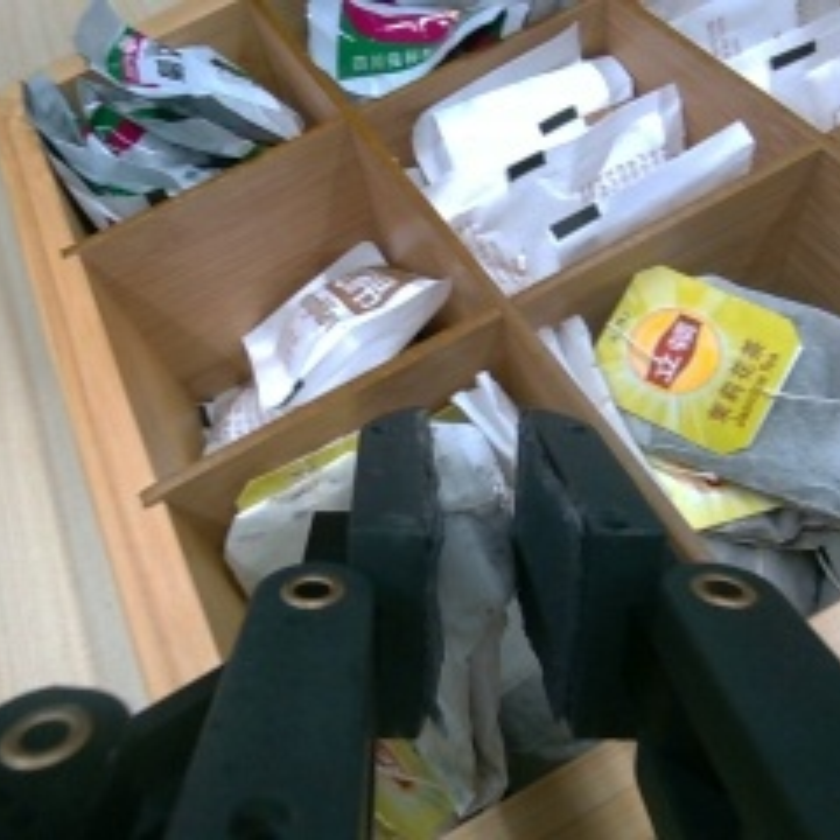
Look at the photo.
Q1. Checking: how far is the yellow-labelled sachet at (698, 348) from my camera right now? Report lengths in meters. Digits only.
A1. 0.14

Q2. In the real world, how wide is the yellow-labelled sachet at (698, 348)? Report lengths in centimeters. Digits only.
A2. 3

